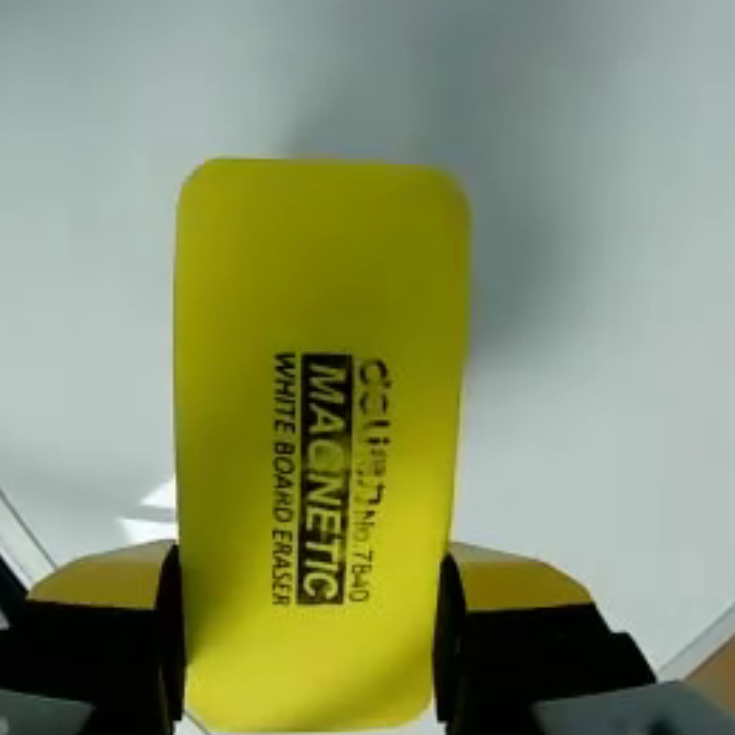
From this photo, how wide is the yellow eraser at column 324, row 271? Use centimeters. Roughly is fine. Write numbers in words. four centimetres
